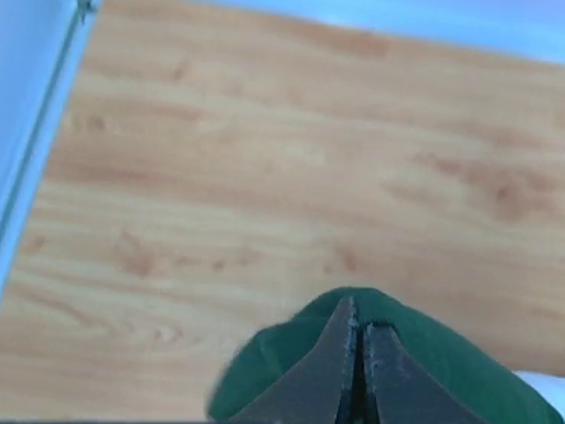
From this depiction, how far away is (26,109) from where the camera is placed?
61.9 cm

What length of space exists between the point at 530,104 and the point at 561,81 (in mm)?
44

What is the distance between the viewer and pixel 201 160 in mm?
571

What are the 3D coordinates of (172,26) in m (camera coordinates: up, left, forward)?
(0.185, 0.107, 0.621)

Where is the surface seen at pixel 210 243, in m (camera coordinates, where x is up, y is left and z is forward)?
(-0.028, 0.062, 0.545)

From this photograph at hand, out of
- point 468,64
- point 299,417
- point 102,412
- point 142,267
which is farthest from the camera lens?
point 468,64

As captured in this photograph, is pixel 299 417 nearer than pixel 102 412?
Yes

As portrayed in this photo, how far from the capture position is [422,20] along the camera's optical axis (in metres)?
0.601

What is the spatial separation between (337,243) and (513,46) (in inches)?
10.96

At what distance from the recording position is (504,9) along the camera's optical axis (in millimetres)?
572

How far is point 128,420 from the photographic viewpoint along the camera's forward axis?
50.8 cm

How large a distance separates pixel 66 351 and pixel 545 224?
1.438 ft

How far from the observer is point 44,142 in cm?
60.2

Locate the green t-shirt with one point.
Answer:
(468, 369)

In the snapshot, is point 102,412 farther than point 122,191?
No

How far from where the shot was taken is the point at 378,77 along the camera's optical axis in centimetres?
58.8

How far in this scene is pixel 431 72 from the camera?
1.924 feet

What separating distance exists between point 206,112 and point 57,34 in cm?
18.7
